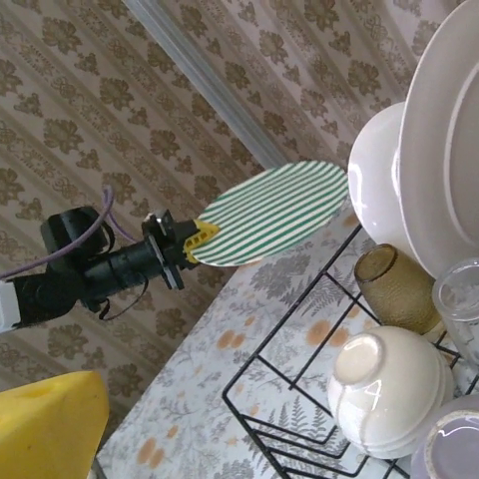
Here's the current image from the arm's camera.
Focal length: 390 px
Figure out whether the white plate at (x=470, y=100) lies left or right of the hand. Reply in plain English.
To bring the tool in line with the white plate at (x=470, y=100), nudge it right.
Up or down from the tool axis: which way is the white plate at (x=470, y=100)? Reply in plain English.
In the end effector's frame, pointing straight at the white plate at (x=470, y=100) requires the gripper to move up.
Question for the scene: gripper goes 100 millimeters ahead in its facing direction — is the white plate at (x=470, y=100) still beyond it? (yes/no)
Yes
